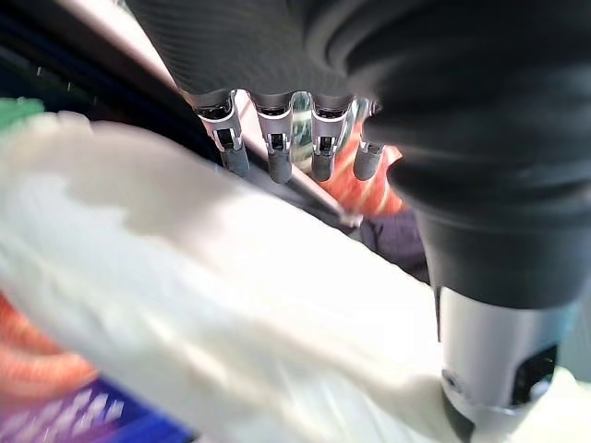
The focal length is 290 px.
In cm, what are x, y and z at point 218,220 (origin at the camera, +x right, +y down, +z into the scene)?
(-4.0, -0.9, 13.8)

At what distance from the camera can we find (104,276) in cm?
11.2

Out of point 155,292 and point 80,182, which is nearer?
point 155,292

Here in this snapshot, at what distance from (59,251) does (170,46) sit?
9.2 cm

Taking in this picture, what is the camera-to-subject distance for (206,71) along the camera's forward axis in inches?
3.30

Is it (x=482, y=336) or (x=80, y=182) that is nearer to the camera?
(x=482, y=336)

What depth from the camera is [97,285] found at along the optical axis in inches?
4.34

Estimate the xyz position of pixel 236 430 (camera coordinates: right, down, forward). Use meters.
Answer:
(-0.019, 0.056, 0.085)

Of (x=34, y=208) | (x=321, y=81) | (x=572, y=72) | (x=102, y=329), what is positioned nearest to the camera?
(x=572, y=72)

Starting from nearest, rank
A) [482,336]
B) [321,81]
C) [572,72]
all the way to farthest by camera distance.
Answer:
[572,72], [482,336], [321,81]

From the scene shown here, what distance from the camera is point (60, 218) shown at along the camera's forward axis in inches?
4.85

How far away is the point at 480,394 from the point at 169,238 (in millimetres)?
126

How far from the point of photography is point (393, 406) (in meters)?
0.091

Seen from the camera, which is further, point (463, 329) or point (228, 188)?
point (228, 188)

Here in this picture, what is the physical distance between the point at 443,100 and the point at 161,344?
10.8 cm

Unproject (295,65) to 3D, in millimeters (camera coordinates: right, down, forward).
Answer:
(-2, -44, 74)

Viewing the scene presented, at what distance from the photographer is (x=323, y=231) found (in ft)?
0.502

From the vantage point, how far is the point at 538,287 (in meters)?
0.050

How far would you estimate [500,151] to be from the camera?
4.1cm

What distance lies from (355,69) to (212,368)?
3.80 inches

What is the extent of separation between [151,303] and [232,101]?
3.47 inches

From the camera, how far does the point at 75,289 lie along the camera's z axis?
0.109 m

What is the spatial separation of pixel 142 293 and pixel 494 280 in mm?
113
